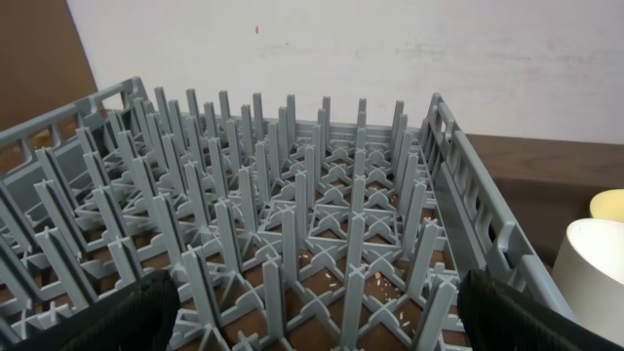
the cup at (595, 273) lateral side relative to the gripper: right
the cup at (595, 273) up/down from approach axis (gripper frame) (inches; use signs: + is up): -3
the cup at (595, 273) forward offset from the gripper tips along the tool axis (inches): 3
